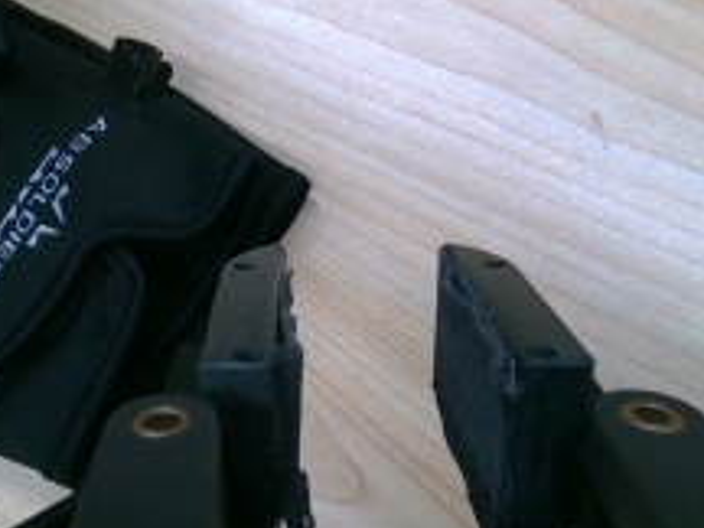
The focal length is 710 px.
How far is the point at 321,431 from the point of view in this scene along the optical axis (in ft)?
0.53

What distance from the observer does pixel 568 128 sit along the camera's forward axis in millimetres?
173

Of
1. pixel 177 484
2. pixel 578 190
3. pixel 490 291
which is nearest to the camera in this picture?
pixel 177 484

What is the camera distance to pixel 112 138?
0.16 metres

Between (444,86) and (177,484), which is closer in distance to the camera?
(177,484)

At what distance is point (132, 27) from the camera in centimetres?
19.8

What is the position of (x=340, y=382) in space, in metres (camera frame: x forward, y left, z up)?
(0.164, 0.003, -0.027)

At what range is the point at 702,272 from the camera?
0.16 metres

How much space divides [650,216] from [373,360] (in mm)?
71

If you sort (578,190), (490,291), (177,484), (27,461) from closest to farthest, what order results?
(177,484) < (490,291) < (27,461) < (578,190)

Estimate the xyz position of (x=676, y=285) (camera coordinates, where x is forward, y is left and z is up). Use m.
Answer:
(0.160, -0.071, -0.005)

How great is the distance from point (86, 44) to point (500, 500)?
164mm

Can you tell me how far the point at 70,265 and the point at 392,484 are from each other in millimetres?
85

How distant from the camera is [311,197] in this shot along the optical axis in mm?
177

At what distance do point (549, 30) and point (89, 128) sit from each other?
0.377 feet

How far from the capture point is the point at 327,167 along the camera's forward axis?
0.18 metres

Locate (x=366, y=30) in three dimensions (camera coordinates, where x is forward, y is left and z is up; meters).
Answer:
(0.187, -0.004, 0.062)

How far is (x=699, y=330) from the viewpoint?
15.7 cm

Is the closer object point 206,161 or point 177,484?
point 177,484

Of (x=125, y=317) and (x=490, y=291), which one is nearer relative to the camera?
(x=490, y=291)

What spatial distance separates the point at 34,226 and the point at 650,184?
0.14m

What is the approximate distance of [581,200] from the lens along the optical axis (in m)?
0.17

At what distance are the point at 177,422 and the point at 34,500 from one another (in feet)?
0.40
